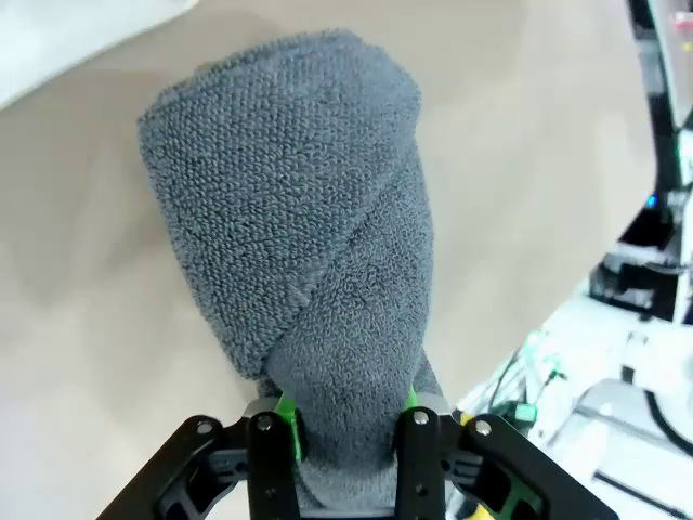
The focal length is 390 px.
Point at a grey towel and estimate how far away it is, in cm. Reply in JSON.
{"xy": [304, 249], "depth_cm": 10.2}
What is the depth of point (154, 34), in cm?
15.3
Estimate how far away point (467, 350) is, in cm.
30.9
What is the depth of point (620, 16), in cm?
42.0
